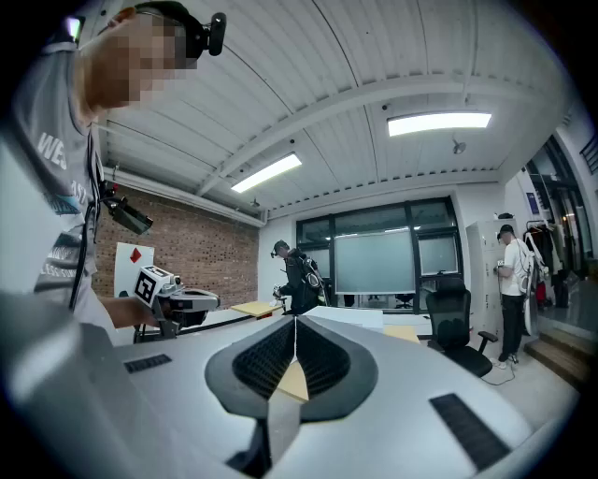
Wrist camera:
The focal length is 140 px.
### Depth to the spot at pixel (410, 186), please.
213.2 cm.

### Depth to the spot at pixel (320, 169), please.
219.8 cm.

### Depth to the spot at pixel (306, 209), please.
326.0 cm.

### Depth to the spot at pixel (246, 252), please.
362.3 cm.

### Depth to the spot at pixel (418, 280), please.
216.5 cm.

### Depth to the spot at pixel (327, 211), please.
320.2 cm.

